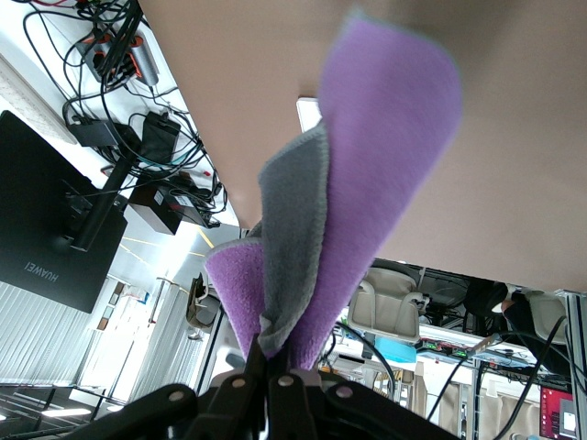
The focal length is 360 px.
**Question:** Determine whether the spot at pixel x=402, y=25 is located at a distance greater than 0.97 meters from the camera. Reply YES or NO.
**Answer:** NO.

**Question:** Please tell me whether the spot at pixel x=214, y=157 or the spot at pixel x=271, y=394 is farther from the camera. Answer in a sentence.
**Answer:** The spot at pixel x=214, y=157, it's more distant.

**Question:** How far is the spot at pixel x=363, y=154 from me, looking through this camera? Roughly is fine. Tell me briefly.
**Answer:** Roughly 0.18 meters from the viewpoint.

